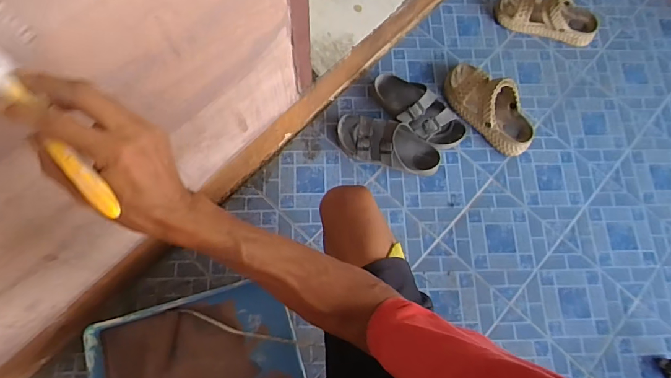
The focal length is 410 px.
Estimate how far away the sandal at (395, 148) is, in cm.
93.0
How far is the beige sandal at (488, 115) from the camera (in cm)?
96.3
